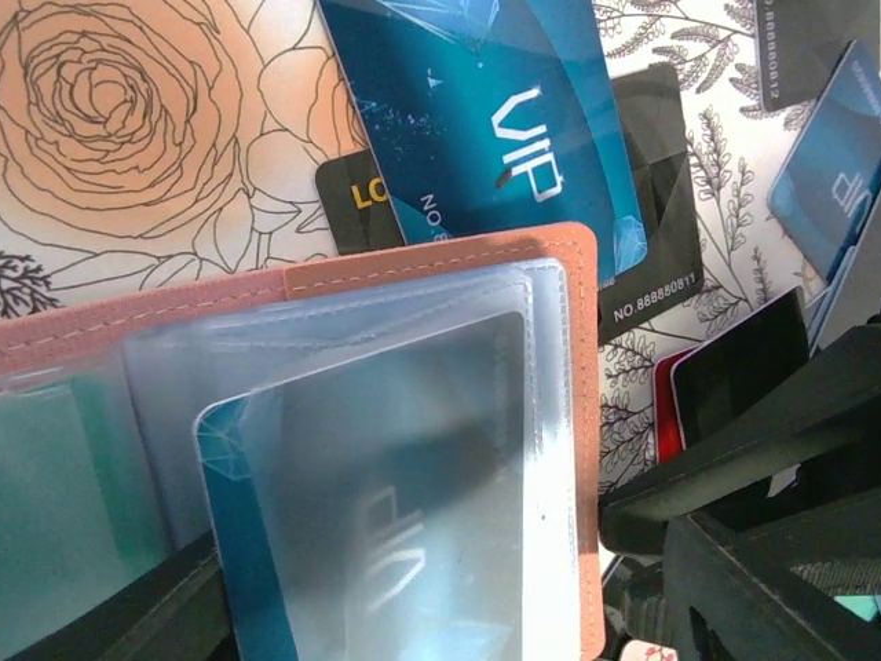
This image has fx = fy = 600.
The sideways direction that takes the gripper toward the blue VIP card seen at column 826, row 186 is right.
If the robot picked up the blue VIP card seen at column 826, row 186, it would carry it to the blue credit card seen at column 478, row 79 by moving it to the left in the frame.
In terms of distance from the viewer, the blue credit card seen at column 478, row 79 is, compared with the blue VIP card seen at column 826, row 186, closer.
